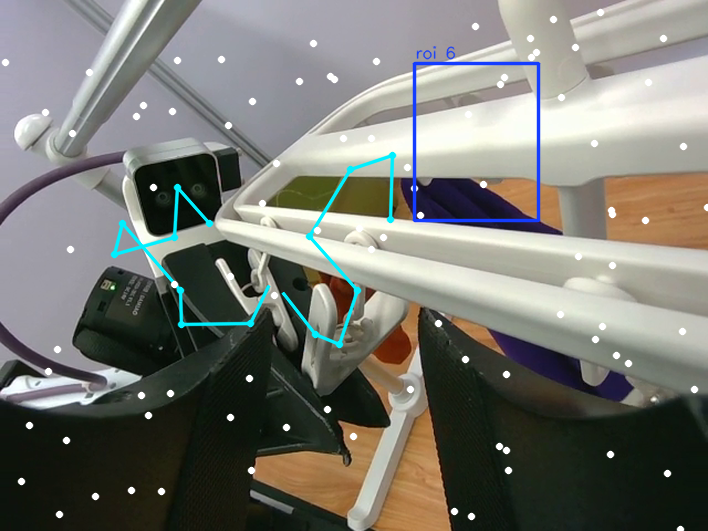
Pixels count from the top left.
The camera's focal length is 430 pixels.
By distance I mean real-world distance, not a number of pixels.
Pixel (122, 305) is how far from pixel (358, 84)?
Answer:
72.6 centimetres
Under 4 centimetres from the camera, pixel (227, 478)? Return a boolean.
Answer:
false
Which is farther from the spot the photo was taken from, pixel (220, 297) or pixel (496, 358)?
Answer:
pixel (220, 297)
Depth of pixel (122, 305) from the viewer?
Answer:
25.7 centimetres
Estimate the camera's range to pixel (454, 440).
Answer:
10.0 centimetres
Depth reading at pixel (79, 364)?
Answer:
79.7 centimetres
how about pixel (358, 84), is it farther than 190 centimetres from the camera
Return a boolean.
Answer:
false
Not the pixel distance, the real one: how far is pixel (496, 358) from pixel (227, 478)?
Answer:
6.7 centimetres
